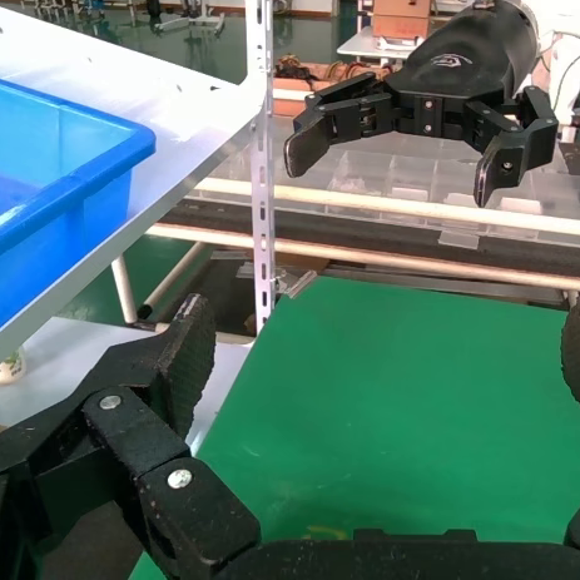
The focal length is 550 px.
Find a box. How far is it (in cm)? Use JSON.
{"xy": [402, 9], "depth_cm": 277.7}
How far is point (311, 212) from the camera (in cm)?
97.2
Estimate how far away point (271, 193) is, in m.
0.636
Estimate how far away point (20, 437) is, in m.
0.098
